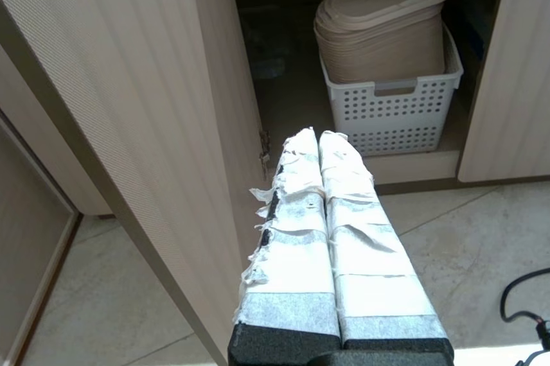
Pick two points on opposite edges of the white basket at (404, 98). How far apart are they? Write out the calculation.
Real size ~ 24.2 cm
Edges: (334, 119), (459, 83)
Apparent size = sqrt((459 - 334)**2 + (119 - 83)**2) = 130 px
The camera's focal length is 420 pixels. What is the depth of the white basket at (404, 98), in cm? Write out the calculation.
Distance = focal length * real size / apparent size = 420 * 24.2 / 130 = 78.2 cm
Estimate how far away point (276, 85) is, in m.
1.117
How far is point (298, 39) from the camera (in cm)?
120.9
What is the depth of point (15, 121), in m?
0.728
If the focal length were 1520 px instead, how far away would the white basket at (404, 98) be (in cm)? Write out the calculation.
Distance = focal length * real size / apparent size = 1520 * 24.2 / 130 = 283.0 cm
